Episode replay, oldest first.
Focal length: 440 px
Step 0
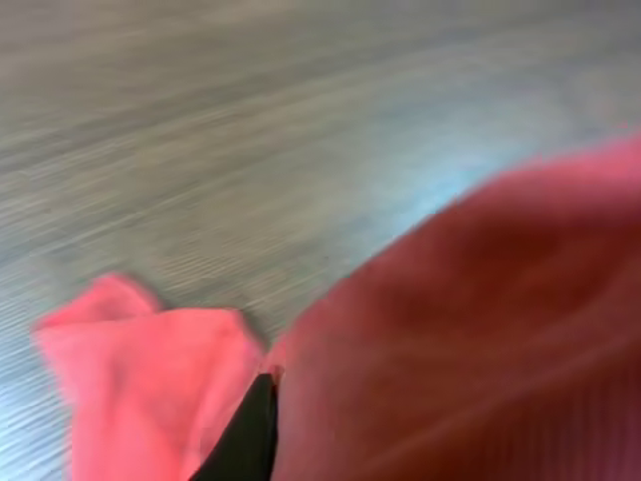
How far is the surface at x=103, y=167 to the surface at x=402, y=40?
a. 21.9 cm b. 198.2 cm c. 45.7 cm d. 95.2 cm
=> a
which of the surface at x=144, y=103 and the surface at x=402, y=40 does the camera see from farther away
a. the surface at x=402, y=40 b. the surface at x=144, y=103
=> a
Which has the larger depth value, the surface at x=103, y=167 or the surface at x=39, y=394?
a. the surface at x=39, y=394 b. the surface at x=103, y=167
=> b
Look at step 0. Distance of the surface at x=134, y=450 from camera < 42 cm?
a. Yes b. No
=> a
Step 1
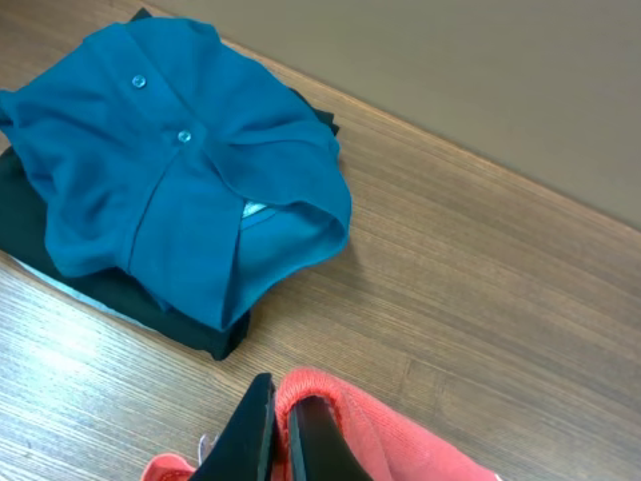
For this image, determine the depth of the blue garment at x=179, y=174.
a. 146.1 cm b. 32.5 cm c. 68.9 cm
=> b
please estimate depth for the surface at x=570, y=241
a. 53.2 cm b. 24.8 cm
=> a
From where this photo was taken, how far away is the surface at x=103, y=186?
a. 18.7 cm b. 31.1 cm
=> b
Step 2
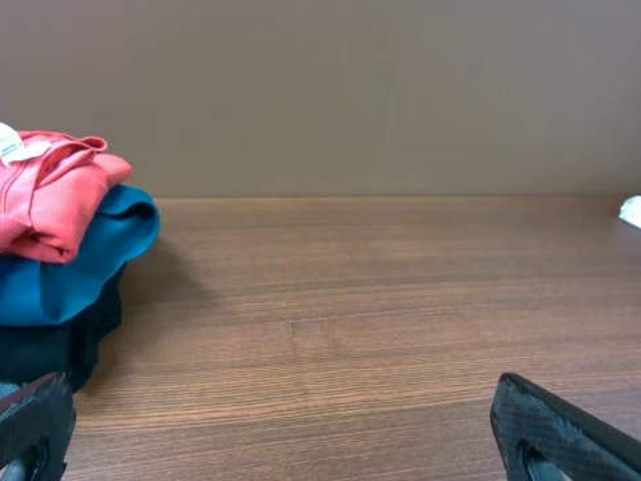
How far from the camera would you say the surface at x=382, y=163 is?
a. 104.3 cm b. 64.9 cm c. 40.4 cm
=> b
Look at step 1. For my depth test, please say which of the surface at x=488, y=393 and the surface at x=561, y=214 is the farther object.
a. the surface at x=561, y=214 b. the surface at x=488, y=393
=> a
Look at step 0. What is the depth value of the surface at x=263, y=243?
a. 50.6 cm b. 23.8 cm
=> b
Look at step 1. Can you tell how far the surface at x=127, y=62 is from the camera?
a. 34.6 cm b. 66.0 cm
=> a
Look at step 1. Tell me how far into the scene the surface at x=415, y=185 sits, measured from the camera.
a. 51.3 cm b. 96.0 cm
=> a
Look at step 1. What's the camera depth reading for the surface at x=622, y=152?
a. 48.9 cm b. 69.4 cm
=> a
